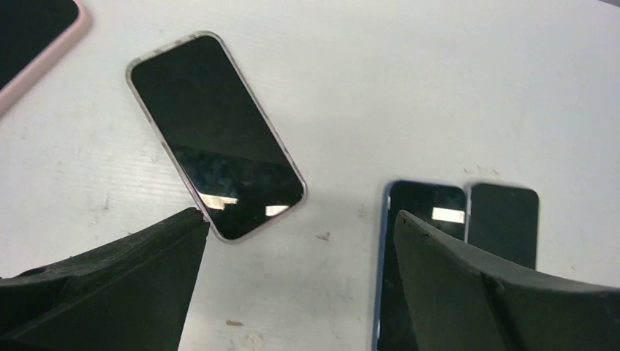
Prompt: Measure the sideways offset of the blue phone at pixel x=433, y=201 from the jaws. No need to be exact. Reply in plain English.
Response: Probably 11 centimeters to the right.

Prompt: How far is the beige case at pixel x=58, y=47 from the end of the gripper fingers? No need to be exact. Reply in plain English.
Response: Around 21 centimeters to the beige case at pixel x=58, y=47.

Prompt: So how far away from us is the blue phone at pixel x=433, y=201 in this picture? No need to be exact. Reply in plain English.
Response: 26 centimeters.

